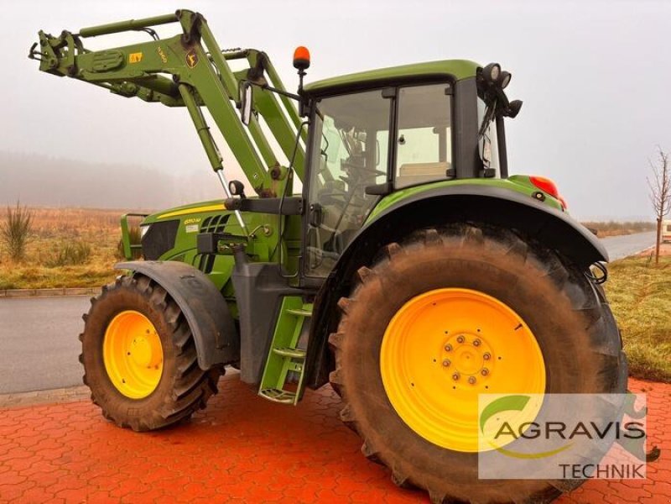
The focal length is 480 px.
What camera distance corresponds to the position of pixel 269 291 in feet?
11.5

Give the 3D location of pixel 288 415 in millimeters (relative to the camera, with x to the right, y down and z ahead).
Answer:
(-394, 1355, 4016)

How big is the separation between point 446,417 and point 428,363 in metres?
0.30

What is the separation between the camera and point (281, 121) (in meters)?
4.65

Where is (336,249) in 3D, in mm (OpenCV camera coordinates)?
(9, -21, 3477)

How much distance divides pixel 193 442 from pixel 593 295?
2787 millimetres

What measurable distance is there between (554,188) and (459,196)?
27.3 inches

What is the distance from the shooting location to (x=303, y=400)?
439cm

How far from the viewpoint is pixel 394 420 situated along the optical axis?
2.69 metres

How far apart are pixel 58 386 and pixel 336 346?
3.65 m

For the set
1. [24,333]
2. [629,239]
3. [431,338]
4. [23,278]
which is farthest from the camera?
[629,239]

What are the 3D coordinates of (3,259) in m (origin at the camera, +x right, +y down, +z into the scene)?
(-10.00, 0.24, 14.57)

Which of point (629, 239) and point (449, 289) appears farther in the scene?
point (629, 239)

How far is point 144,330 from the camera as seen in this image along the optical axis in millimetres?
3861

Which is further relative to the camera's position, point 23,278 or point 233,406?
point 23,278

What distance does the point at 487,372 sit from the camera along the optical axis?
264 cm

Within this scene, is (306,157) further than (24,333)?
No

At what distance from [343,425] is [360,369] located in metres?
1.27

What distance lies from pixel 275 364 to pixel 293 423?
0.75 m

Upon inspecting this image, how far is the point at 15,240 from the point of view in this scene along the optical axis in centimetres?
1475

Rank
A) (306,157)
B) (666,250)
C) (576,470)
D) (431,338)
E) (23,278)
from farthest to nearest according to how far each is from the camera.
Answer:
(666,250), (23,278), (306,157), (431,338), (576,470)

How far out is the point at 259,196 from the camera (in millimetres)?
4043

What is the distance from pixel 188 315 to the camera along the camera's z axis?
11.3 ft
